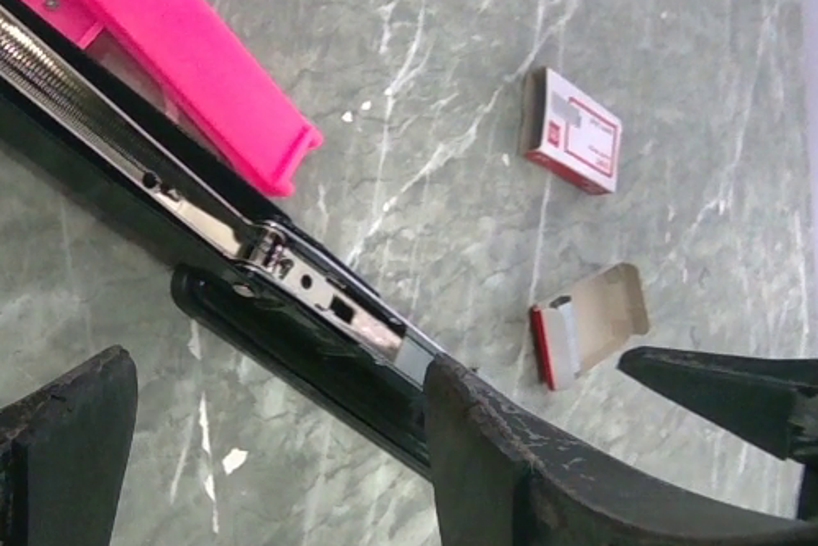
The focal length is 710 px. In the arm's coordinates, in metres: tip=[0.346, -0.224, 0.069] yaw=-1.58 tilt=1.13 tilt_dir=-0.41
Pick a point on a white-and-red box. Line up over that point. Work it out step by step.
White-and-red box: pixel (571, 130)
Where the gripper would land: (142, 359)
Offset right in the image ≈ 0.199 m
Offset up in the image ≈ 0.103 m
Image right, in the arm's axes = (cos(yaw), sin(yaw)) = (cos(-1.58), sin(-1.58)) = (-0.009, -1.000)
Image up, in the arm's axes = (-sin(yaw), cos(yaw)) = (1.000, -0.009)
Move = offset right * image right + offset up * image up = 0.199 * (-0.009, -1.000) + 0.103 * (1.000, -0.009) = (0.101, -0.200) m
Target = tip + move = (0.346, -0.224) + (0.101, -0.200) = (0.447, -0.424) m
Distance to move = sqrt(0.101^2 + (-0.200)^2) = 0.224 m
Lined up already (within 0.02 m)? 0.224 >= 0.02, so no
